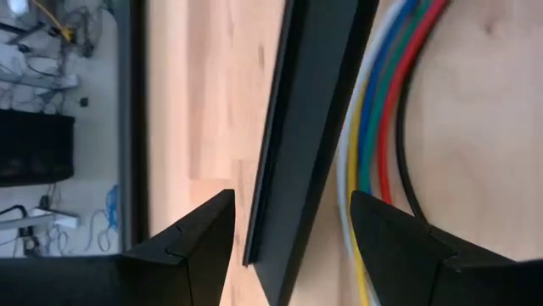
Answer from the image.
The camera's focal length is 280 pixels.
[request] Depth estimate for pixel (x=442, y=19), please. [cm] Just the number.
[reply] 14.1
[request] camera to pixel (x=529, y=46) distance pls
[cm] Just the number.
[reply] 12.4
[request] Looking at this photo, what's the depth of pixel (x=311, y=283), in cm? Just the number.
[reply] 17.6
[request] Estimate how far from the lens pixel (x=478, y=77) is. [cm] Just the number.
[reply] 13.3
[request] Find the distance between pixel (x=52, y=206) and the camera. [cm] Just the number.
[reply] 219.6
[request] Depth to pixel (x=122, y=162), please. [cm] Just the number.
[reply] 25.3
